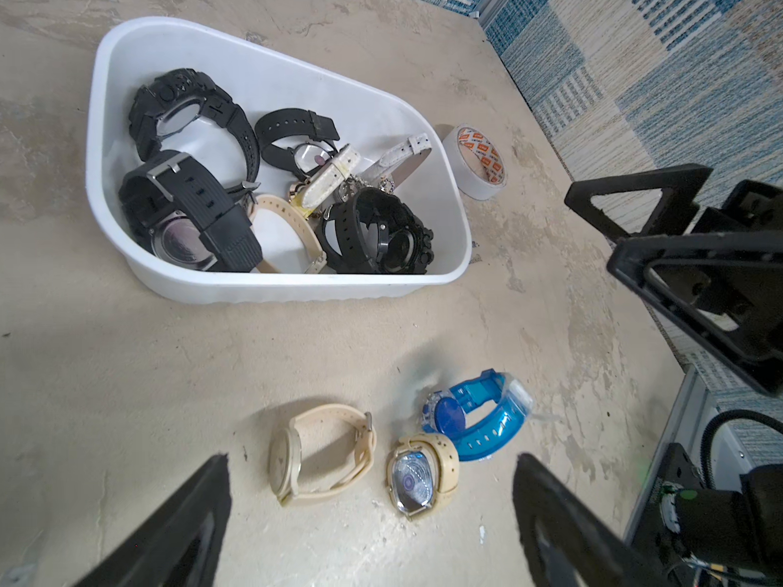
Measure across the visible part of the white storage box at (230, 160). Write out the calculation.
True size ≈ 24.7 cm
Edge pixels: (86, 160), (446, 160)
Size in the image = 446 − 86 = 360 px
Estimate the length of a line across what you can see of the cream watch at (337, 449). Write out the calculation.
True size ≈ 6.3 cm
Edge pixels: (269, 460), (376, 443)
Size in the image = √((376 − 269)² + (460 − 443)²) = 108 px
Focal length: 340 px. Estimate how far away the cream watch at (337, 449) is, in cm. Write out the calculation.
Distance from the camera = focal length × true size ÷ size in the image = 340 × 6.3 ÷ 108 = 19.8 cm
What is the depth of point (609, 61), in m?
0.539
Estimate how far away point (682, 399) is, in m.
0.490
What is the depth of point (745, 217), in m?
0.200
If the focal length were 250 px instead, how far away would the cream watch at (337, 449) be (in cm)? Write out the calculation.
Distance from the camera = focal length × true size ÷ size in the image = 250 × 6.3 ÷ 108 = 14.6 cm
